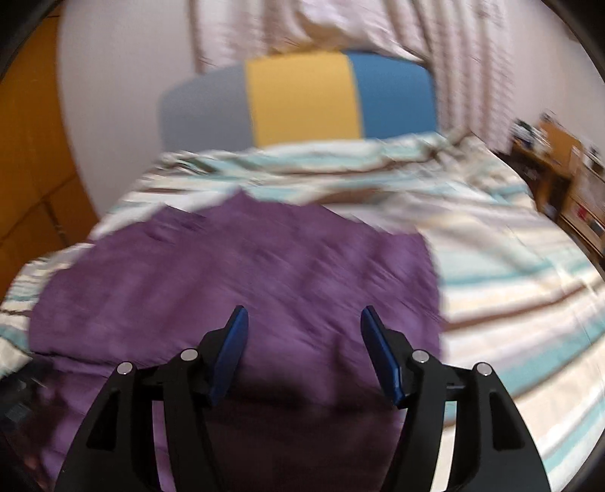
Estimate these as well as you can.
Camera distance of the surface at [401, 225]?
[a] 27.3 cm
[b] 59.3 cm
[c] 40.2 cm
a
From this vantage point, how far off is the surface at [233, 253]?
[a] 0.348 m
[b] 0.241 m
b
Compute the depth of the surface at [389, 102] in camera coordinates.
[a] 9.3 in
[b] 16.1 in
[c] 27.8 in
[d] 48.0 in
c
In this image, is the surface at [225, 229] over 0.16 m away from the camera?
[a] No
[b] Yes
b
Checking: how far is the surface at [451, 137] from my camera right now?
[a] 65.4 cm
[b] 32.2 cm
a
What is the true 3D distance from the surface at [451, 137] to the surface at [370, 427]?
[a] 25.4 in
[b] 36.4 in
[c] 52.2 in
b
